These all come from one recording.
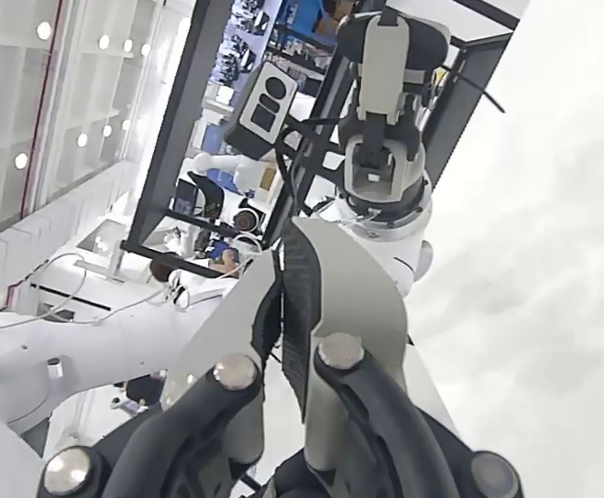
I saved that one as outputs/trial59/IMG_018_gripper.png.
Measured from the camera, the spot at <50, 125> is 4.38 metres away.
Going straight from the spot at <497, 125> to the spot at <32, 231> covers 4.96 metres.
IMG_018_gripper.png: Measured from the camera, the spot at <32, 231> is 4.49 metres away.
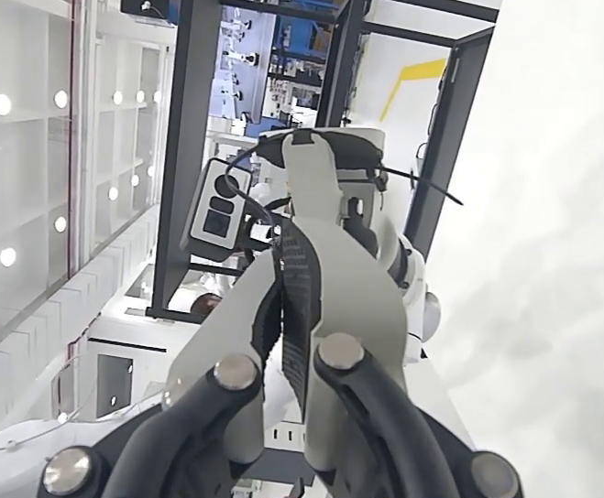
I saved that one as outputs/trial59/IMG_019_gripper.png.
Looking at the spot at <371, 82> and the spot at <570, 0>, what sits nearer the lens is the spot at <570, 0>.
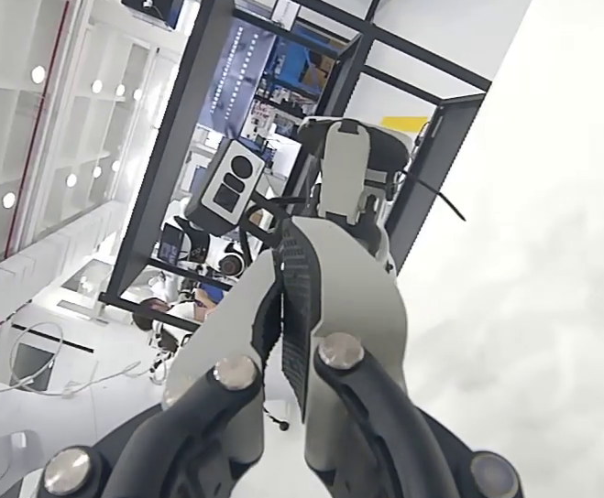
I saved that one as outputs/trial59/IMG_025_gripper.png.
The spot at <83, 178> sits 5.49 metres from the camera.
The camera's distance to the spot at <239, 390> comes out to 0.08 metres.
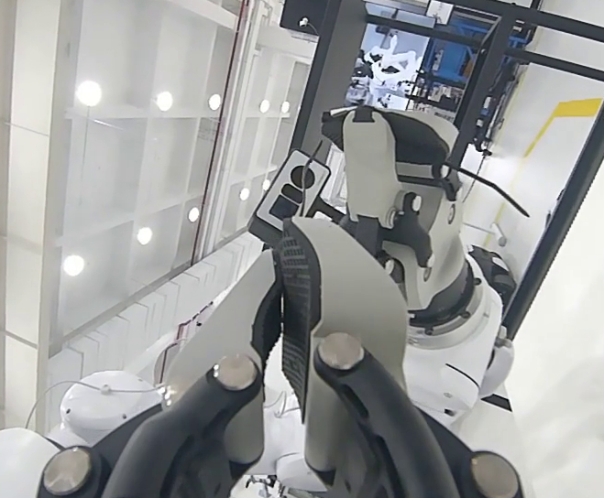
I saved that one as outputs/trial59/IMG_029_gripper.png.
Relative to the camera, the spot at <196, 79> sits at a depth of 4.41 metres.
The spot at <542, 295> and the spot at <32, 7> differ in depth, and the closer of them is the spot at <542, 295>.
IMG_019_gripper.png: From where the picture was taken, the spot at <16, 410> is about 3.97 metres away.
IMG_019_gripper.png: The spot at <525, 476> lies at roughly 0.39 metres from the camera.
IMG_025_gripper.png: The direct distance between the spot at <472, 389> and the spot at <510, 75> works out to 0.40 metres.
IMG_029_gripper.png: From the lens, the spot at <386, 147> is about 0.20 metres away.
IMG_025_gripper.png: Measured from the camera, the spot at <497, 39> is 2.04 metres away.
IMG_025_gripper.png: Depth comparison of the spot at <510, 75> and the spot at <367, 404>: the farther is the spot at <510, 75>.
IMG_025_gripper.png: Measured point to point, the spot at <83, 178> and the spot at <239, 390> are 6.13 metres apart.
